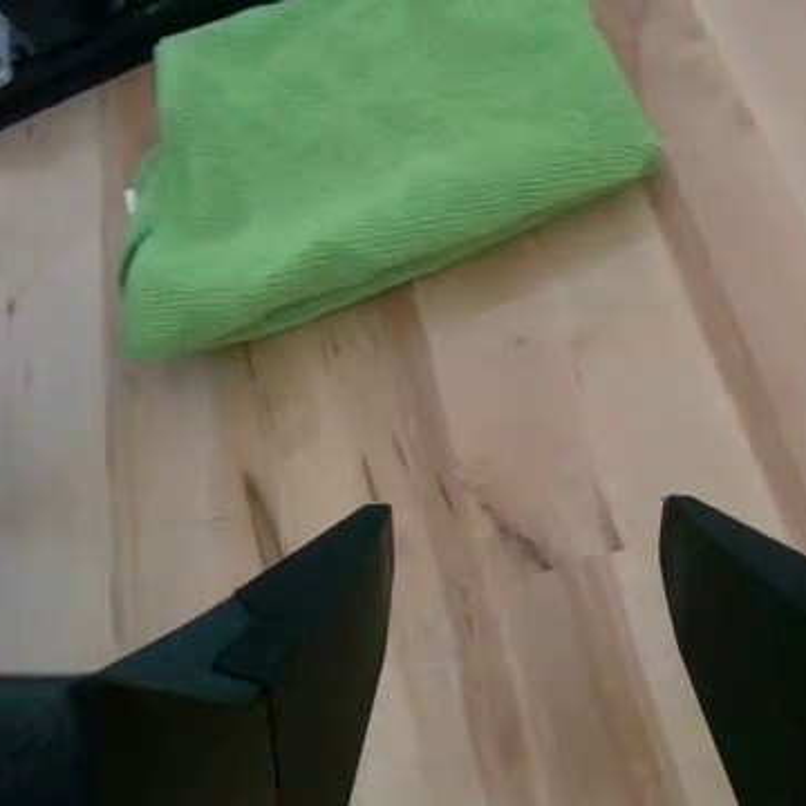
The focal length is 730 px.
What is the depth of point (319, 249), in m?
0.24
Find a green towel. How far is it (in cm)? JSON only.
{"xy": [386, 126], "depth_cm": 28.2}
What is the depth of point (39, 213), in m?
0.34
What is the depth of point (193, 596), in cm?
24.8
